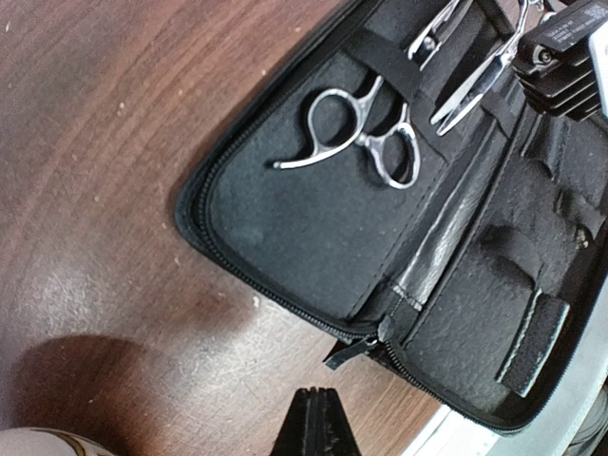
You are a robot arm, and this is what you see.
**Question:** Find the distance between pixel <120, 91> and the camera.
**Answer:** 9.6 centimetres from the camera.

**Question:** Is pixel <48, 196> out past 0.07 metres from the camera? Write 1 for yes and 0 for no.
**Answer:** 1

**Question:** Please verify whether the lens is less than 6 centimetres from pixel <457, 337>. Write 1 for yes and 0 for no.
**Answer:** 0

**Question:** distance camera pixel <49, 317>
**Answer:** 9.5 centimetres from the camera.

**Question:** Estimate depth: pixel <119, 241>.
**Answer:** Roughly 10.4 centimetres from the viewpoint.

